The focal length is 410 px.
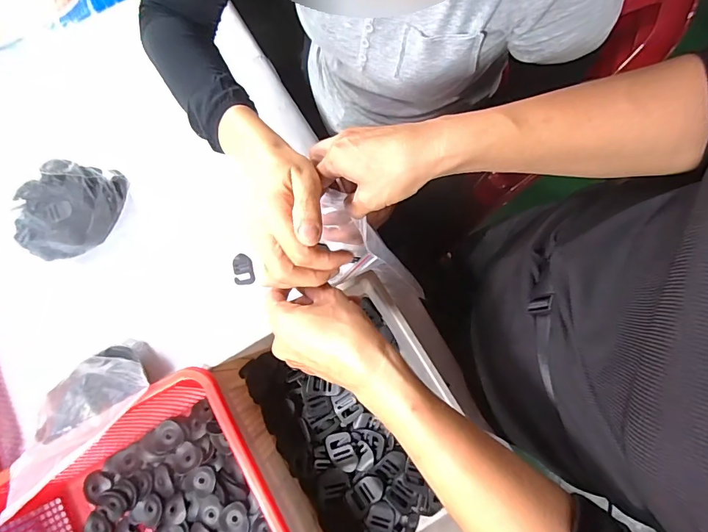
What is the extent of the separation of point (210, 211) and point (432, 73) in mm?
321

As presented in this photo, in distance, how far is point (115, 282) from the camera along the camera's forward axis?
541 mm

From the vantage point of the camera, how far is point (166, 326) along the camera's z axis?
52.4 centimetres

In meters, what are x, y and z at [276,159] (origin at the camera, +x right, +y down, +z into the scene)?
(-0.062, -0.084, 0.323)

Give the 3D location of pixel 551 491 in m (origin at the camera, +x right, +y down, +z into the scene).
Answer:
(0.133, 0.151, 0.274)

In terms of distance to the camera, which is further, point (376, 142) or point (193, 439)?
point (193, 439)

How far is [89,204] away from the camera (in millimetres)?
502

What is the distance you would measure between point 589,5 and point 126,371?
53.9cm

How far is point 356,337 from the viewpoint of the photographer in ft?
0.932

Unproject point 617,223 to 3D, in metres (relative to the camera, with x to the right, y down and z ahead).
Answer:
(0.185, -0.030, 0.286)

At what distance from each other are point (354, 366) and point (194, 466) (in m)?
0.311

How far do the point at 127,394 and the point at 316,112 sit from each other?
0.480 m

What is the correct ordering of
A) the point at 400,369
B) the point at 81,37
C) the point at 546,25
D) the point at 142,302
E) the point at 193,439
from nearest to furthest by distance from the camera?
the point at 400,369
the point at 546,25
the point at 193,439
the point at 142,302
the point at 81,37

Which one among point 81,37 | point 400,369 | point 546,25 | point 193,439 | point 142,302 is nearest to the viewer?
point 400,369

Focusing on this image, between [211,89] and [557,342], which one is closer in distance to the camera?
[557,342]

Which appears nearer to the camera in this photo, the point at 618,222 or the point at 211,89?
the point at 618,222

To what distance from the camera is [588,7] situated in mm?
340

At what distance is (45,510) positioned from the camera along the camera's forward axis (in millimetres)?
459

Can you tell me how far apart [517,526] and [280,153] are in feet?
1.016

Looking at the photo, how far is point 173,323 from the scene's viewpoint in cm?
52.5

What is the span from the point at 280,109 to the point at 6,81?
0.407 meters

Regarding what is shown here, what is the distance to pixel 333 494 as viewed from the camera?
0.455 m

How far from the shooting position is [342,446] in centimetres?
46.0
